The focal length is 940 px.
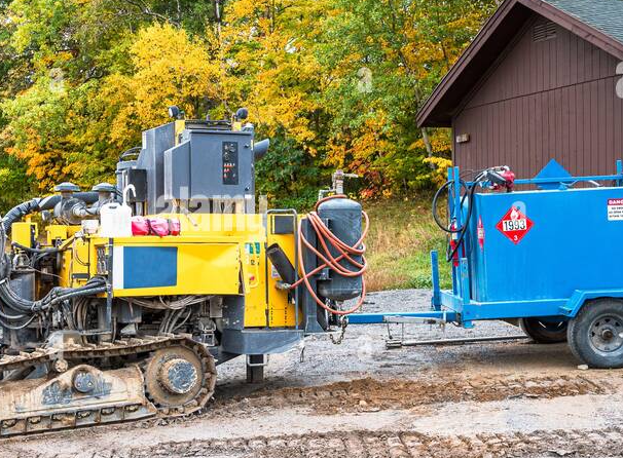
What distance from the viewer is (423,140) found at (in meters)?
29.4

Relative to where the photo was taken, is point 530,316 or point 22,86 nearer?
point 530,316

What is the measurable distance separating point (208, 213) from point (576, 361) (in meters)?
4.64

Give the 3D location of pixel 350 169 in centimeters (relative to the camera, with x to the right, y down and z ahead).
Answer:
(128, -202, 3279)

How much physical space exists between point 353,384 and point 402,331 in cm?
203

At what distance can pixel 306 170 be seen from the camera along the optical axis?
33.4m

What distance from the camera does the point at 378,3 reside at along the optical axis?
87.8ft

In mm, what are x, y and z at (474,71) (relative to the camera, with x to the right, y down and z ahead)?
(3867, -3777, 23361)

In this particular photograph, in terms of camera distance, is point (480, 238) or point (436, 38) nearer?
point (480, 238)

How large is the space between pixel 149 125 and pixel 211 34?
14.7ft

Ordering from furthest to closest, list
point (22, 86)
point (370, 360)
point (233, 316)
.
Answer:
point (22, 86), point (370, 360), point (233, 316)

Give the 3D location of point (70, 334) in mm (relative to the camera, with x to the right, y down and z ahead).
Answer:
(-2287, 1000, 8754)

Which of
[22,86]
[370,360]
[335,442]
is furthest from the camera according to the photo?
[22,86]

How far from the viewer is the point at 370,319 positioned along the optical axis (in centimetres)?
1035

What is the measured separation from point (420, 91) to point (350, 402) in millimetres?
19058

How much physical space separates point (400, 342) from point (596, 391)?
9.07 ft

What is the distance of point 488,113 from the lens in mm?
23282

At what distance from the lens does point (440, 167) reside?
27892mm

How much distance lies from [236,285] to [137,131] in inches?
897

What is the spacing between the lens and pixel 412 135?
98.0 ft

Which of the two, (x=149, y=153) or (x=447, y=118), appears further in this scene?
(x=447, y=118)

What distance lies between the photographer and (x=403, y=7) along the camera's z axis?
89.0ft

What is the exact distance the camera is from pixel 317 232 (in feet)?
32.1
